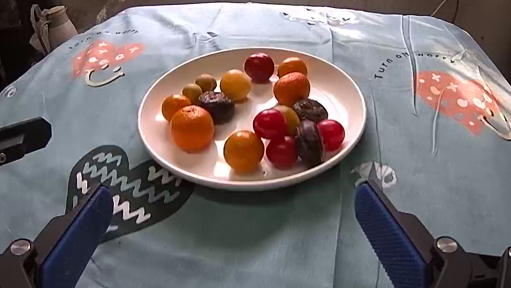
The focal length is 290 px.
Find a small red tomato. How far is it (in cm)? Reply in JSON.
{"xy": [282, 154], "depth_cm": 25.9}
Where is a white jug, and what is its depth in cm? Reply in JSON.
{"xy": [53, 27], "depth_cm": 94.8}
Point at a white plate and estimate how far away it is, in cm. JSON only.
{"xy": [332, 88], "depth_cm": 35.2}
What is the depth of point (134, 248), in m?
0.217
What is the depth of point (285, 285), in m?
0.174
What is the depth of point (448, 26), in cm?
49.7
